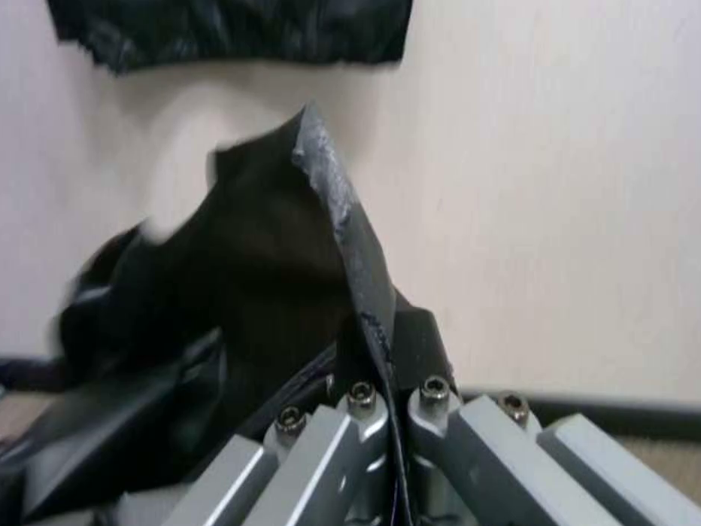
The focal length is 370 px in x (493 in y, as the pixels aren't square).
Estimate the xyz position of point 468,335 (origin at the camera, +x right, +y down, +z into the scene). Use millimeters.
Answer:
(169, 78, 520)

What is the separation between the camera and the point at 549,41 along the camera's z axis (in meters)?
0.38

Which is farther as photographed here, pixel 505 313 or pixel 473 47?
pixel 505 313

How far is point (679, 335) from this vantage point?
51.0cm

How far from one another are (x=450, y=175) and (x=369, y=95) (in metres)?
0.12

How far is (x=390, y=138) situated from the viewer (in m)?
0.42

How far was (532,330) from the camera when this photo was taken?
1.685 feet

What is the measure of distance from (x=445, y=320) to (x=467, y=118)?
0.21 m

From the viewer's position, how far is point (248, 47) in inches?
13.39

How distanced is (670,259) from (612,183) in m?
0.13

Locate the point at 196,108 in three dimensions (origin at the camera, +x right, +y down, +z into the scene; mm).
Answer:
(-172, -129, 408)

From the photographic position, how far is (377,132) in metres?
0.42

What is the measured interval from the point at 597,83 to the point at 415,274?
257 mm

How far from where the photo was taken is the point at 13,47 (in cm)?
38.8

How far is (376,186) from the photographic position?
0.44 meters

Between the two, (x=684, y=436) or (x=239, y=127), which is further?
(x=684, y=436)

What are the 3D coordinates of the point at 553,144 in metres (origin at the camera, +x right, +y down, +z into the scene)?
(0.233, -0.102, 0.416)

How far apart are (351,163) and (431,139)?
94mm

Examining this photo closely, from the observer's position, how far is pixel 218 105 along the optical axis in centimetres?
40.7

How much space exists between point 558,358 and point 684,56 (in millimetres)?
312
